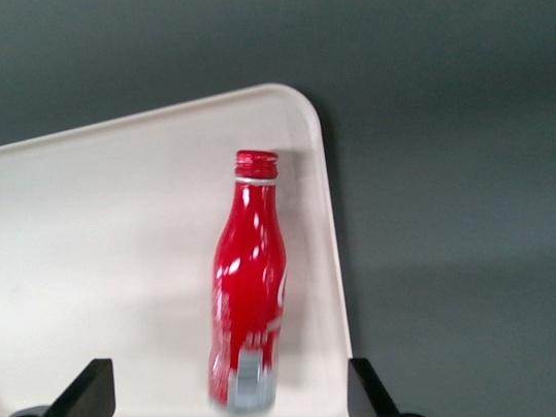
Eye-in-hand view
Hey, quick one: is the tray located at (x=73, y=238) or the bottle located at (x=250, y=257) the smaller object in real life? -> The bottle.
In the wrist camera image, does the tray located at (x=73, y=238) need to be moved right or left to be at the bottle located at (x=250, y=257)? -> Right.
